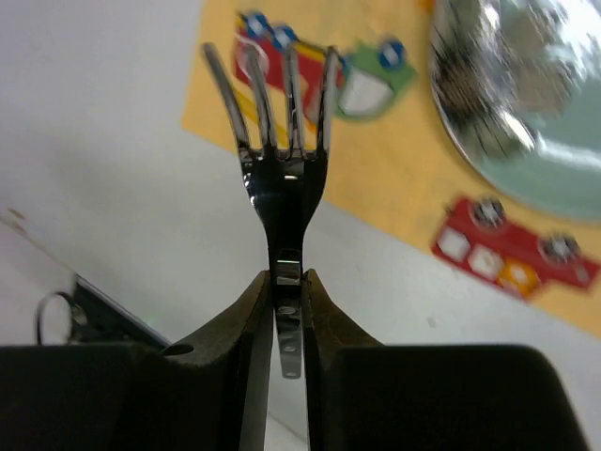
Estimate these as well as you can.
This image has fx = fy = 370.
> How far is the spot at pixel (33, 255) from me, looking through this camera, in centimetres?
48.8
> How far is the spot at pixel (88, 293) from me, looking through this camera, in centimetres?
46.5
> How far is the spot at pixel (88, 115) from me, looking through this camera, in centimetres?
37.0
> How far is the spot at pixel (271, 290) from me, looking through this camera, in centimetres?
13.1
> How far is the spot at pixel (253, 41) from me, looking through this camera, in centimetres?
27.4
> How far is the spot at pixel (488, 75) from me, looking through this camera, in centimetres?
21.4
